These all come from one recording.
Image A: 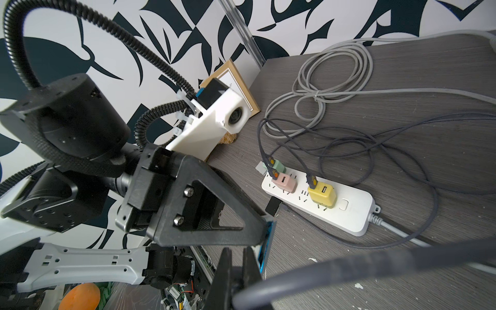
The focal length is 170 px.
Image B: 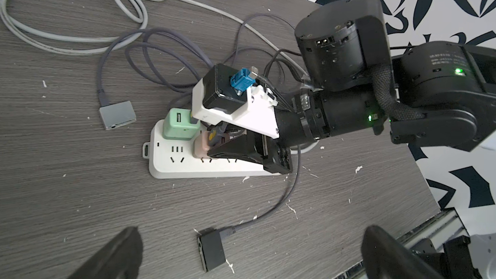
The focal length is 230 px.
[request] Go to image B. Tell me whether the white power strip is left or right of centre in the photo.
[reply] left
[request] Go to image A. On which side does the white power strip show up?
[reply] right
